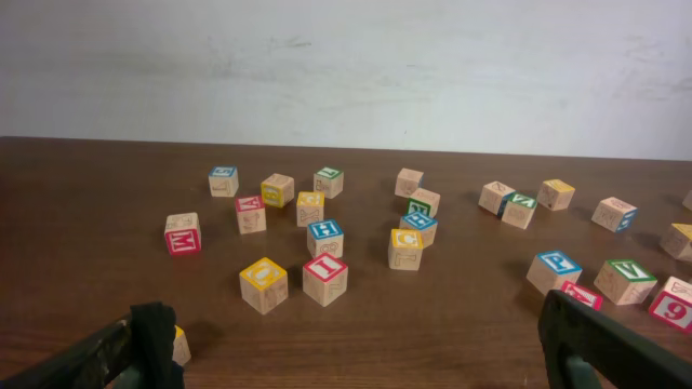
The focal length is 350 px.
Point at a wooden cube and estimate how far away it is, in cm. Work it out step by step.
Position in the image: (263, 277)
Endpoints: (245, 299), (284, 270)
Span in pixels = √((284 − 245)² + (299 − 270)²) = 49 px
Real span ≈ 4.3 cm
Distance = focal length × real span / span in pixels = 350 × 4.3 / 49 = 30.7 cm
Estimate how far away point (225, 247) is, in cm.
37.9
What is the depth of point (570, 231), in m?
0.44
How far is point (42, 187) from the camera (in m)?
0.47
